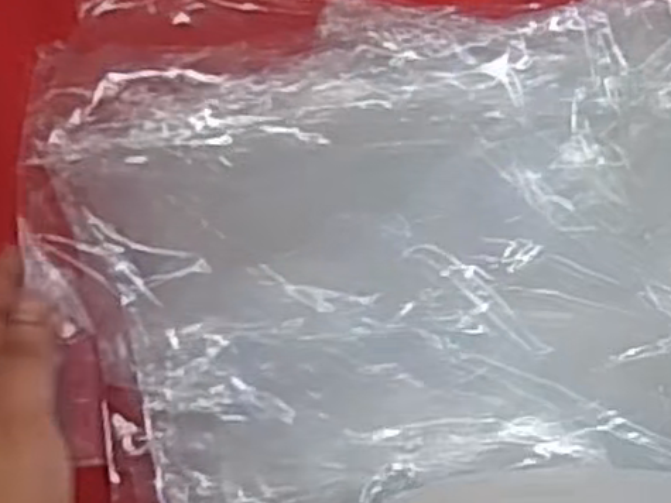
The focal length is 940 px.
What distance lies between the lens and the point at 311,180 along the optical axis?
523 millimetres

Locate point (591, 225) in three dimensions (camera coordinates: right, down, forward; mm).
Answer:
(137, -15, 494)

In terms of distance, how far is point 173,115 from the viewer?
516 mm

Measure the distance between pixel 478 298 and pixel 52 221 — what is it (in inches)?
8.90

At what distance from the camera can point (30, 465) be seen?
0.466m

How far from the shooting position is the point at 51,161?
1.767 feet

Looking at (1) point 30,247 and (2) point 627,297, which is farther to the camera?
(1) point 30,247

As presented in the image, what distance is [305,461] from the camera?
0.526 metres

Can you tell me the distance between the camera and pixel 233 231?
52.8cm

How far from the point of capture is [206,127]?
0.517m

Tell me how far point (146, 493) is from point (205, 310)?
10.2 cm

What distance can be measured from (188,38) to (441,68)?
13.6 centimetres

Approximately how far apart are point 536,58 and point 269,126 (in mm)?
147

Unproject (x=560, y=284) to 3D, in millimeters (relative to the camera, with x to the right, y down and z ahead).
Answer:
(121, 18, 499)

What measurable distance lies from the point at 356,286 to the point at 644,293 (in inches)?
6.23

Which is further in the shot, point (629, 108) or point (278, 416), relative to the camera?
point (278, 416)

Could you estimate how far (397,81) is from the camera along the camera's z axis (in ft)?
1.684

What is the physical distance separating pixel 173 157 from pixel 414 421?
187 mm

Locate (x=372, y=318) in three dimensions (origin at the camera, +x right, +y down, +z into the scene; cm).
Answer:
(2.1, 3.7, 52.8)

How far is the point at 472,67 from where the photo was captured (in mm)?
513
